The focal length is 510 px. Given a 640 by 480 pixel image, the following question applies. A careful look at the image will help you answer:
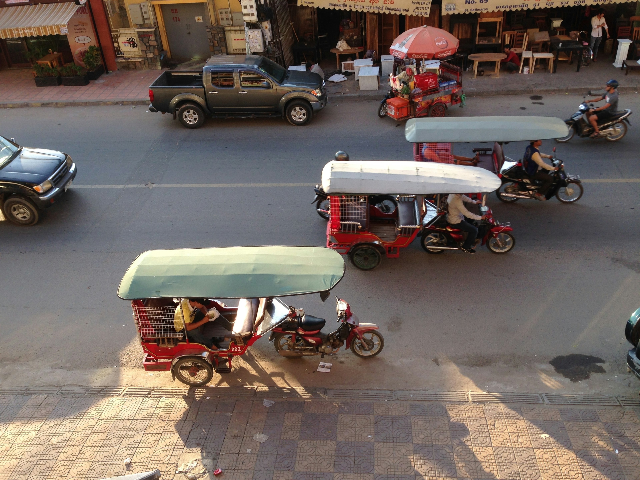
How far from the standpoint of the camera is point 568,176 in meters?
10.0

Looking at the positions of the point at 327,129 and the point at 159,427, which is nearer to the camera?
the point at 159,427

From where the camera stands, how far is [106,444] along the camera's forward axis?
21.2 feet

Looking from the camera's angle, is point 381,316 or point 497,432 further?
point 381,316

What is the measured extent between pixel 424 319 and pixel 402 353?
80 centimetres

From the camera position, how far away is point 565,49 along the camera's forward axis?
16.4 meters

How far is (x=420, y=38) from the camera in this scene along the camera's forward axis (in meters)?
13.3

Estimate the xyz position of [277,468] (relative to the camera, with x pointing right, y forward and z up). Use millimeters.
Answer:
(-505, 6047, -2691)

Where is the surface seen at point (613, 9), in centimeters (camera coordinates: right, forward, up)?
(996, 1747, 784)

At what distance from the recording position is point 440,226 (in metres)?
8.90

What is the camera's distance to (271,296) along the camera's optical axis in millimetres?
6129

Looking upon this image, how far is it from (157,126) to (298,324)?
10.1 meters

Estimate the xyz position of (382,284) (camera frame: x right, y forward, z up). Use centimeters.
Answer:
(105, 870, -75)

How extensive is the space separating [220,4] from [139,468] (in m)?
16.4

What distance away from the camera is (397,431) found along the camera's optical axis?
20.9ft

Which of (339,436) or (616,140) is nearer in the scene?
(339,436)

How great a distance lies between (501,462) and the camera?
593 centimetres

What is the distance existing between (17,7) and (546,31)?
59.6 feet

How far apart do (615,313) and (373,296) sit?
3.67 metres

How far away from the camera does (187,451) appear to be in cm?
631

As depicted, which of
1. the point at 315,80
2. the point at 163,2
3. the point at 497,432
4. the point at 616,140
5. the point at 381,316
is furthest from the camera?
the point at 163,2

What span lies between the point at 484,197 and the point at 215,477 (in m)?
5.90

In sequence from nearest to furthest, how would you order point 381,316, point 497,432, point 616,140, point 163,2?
point 497,432 < point 381,316 < point 616,140 < point 163,2
